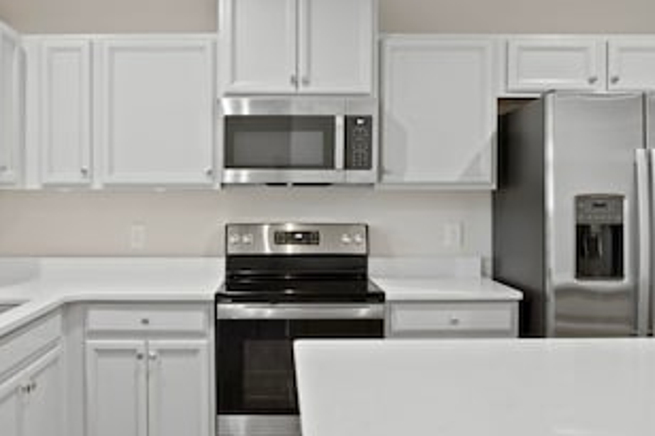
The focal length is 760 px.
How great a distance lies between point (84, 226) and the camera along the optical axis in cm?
408

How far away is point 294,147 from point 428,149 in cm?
68

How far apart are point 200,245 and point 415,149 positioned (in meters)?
1.26

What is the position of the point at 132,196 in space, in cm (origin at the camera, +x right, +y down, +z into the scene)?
(-106, -12, 408)

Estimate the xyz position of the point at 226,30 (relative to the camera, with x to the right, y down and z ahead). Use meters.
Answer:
(-0.49, -0.90, 3.59)

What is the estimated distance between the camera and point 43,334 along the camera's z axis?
9.94 feet

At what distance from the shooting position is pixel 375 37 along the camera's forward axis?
367 cm

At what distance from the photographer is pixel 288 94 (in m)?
3.65

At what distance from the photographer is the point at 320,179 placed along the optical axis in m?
3.70

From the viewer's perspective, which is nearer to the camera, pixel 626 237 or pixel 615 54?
pixel 626 237

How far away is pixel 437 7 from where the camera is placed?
4167 millimetres

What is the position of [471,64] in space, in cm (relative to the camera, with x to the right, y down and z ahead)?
(71, -77, 381)

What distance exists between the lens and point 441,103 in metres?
3.81

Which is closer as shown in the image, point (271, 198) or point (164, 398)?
point (164, 398)

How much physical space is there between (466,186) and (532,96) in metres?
0.57

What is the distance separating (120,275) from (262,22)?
5.02 ft

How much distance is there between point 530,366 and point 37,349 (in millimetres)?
1991

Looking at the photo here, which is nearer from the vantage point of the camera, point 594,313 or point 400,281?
point 594,313

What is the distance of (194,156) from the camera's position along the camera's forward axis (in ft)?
12.3

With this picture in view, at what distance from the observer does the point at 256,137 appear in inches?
144

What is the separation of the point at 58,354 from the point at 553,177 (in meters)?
2.26
